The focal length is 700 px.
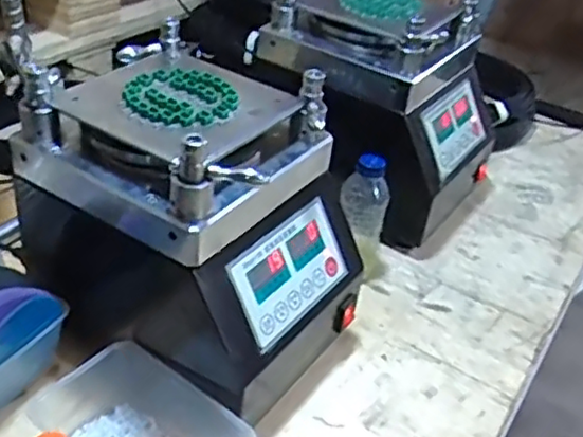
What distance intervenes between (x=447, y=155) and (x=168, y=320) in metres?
0.432

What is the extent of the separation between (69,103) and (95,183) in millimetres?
89

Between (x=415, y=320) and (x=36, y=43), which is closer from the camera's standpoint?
(x=415, y=320)

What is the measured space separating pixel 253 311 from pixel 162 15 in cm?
89.5

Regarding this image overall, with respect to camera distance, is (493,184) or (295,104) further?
(493,184)

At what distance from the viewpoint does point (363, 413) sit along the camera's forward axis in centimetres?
72.9

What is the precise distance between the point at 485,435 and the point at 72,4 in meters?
0.922

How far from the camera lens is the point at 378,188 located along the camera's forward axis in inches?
32.98

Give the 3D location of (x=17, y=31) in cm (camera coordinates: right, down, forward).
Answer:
(-30.2, -20.6, 77.1)

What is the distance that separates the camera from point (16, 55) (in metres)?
0.767

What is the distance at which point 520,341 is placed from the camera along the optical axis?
2.761ft

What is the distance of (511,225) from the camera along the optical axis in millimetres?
1063

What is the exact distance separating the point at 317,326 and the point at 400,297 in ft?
0.568

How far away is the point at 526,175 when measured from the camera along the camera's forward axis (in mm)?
1185

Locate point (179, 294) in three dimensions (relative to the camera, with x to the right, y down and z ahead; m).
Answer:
(-0.108, 0.074, 0.677)

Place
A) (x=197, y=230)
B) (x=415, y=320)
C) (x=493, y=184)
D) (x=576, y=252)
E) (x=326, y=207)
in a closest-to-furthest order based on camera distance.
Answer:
(x=197, y=230)
(x=326, y=207)
(x=415, y=320)
(x=576, y=252)
(x=493, y=184)

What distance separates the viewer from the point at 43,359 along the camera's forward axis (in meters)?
0.711

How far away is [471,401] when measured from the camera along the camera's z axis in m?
0.761

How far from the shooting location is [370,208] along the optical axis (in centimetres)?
84.3

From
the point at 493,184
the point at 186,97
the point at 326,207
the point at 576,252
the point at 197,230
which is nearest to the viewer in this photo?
the point at 197,230

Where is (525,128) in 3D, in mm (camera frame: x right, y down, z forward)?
(407, -157, 1246)

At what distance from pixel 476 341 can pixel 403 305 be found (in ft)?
0.313

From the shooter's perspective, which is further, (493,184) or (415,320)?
(493,184)
